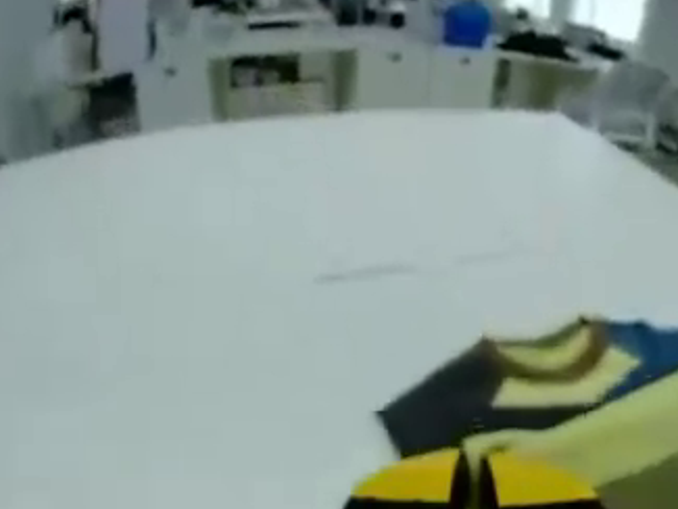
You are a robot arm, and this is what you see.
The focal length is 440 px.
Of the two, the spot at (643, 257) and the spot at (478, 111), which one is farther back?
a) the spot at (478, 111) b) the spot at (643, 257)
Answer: a)
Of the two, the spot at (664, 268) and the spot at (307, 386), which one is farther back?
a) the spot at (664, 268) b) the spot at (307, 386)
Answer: a)
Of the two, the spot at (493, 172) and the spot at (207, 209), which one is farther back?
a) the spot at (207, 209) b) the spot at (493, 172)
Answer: b)
